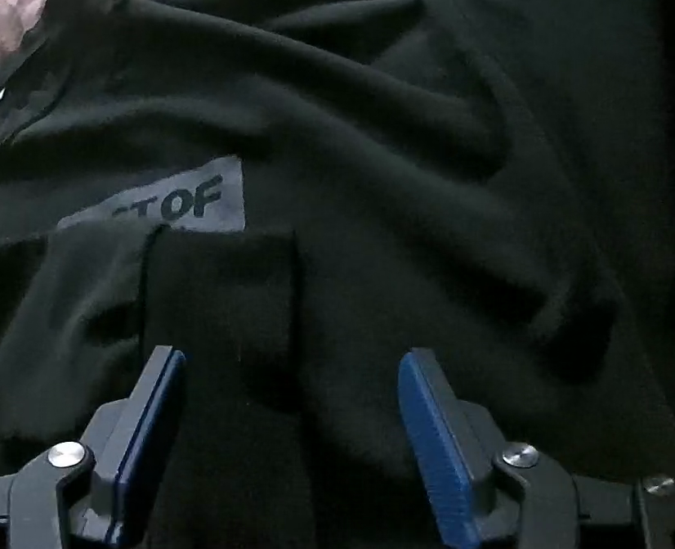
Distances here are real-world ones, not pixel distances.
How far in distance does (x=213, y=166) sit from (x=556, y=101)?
0.394 ft

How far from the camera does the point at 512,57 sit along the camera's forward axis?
0.513 feet

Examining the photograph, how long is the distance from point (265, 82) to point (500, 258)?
11.0 centimetres

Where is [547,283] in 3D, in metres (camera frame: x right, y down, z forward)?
(0.054, 0.003, 0.128)

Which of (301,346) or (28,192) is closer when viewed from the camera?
(301,346)

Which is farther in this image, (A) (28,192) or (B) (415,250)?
(A) (28,192)

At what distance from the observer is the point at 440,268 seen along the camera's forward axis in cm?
14.1

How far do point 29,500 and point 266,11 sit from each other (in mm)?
202

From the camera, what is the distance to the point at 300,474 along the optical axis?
12.6 cm

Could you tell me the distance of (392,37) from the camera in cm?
18.1

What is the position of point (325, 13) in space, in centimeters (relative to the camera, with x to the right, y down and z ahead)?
(-0.3, -10.4, 19.2)

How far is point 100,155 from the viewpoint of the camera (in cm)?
20.5

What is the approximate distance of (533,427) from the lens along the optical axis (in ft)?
0.390

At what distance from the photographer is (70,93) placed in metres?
0.229

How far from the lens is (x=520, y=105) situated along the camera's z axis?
148mm

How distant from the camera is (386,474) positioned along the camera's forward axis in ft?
0.399

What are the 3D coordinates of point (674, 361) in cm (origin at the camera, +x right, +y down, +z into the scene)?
(8.6, 2.4, 11.2)

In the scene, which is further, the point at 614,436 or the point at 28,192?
the point at 28,192

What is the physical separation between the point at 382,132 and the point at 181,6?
0.414 ft

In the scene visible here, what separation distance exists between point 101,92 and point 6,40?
0.427 feet

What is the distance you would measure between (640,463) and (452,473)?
0.062 metres
